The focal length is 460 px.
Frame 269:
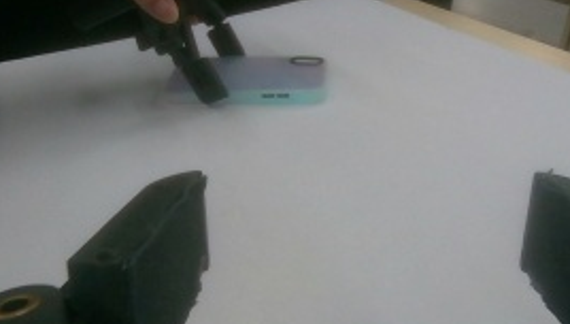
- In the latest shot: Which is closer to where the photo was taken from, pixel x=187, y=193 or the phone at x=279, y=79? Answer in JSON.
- {"result": "pixel x=187, y=193"}
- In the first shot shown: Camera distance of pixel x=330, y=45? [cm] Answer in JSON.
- {"result_cm": 50.8}
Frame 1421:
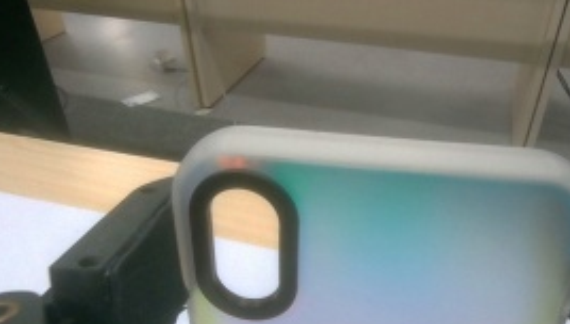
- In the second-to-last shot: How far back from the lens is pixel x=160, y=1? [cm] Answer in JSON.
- {"result_cm": 34.8}
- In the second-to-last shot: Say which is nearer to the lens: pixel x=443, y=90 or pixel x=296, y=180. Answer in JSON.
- {"result": "pixel x=296, y=180"}
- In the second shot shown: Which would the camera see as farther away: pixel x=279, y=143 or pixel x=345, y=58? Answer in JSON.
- {"result": "pixel x=345, y=58"}
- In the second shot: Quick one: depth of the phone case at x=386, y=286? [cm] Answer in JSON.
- {"result_cm": 7.8}
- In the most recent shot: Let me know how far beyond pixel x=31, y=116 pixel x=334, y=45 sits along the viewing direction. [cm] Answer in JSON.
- {"result_cm": 91.6}
